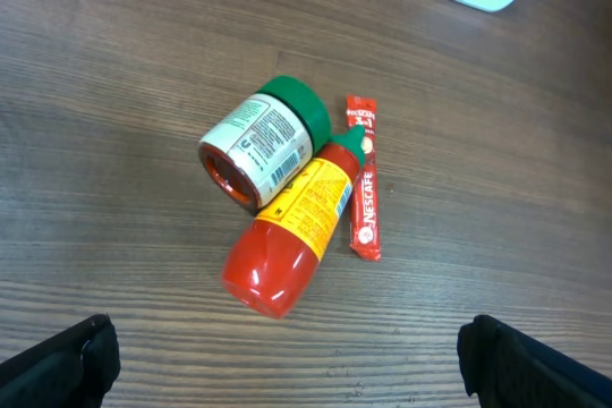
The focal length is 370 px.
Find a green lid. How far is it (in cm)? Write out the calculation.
Location: (285, 86)
Edges: (274, 79), (328, 138)
Size in the image = sqrt((328 - 274)^2 + (138 - 79)^2) = 80 px
Physical size: about 5.9 cm
Depth = focal length * physical size / size in the image = 370 * 5.9 / 80 = 27.3 cm
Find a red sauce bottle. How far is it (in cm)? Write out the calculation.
Location: (277, 253)
Edges: (277, 197), (332, 234)
Size in the image = sqrt((332 - 277)^2 + (234 - 197)^2) = 66 px
Physical size: about 4.8 cm
Depth = focal length * physical size / size in the image = 370 * 4.8 / 66 = 26.9 cm
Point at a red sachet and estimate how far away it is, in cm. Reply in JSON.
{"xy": [365, 245], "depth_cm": 32.4}
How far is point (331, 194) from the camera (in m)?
0.276
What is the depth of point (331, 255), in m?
0.323
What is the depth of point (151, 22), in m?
0.301
